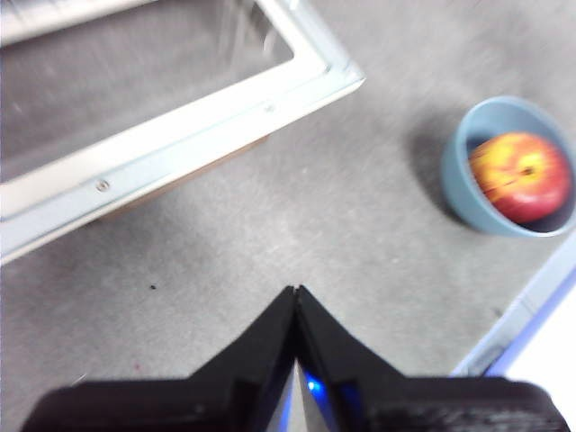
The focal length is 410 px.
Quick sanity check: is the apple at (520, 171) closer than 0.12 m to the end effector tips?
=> no
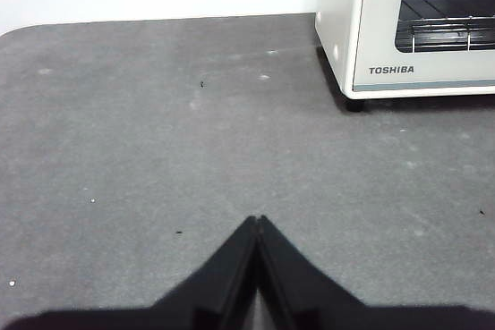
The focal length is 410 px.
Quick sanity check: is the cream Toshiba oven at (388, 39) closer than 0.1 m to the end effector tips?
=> no
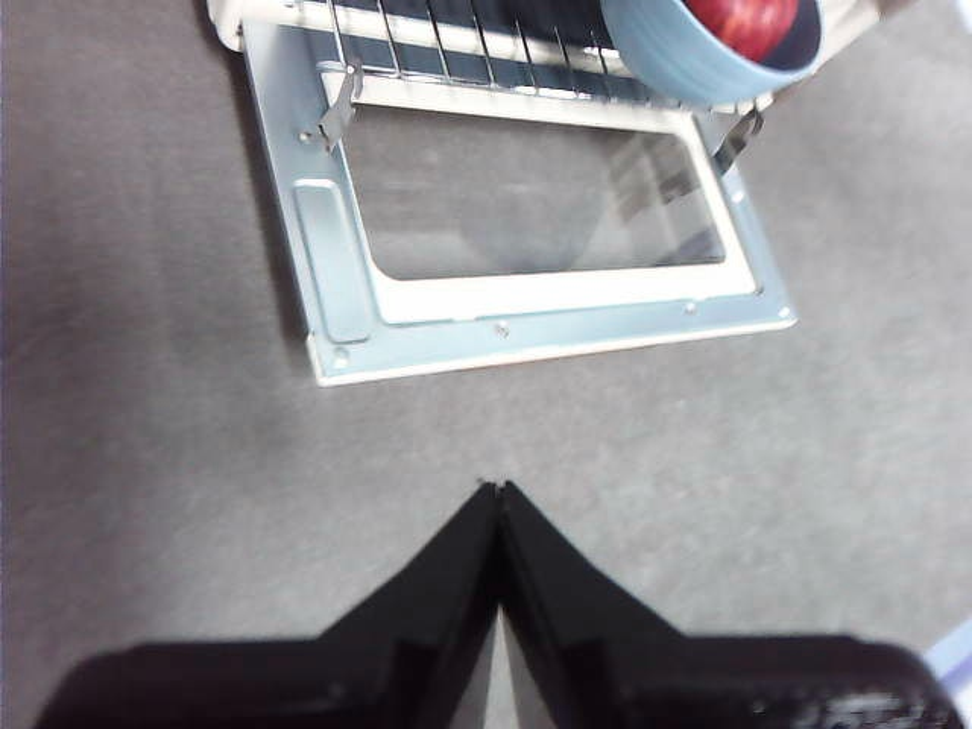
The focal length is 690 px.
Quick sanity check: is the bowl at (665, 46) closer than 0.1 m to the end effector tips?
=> no
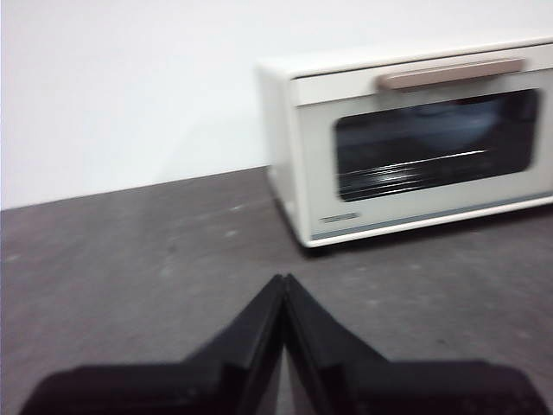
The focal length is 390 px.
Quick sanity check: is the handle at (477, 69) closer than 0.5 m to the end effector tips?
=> yes
